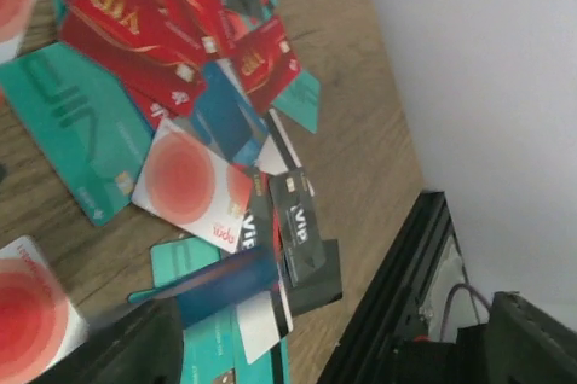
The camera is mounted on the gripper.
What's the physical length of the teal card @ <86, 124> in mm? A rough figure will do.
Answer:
80 millimetres.
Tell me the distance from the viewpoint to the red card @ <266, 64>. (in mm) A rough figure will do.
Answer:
379 millimetres.
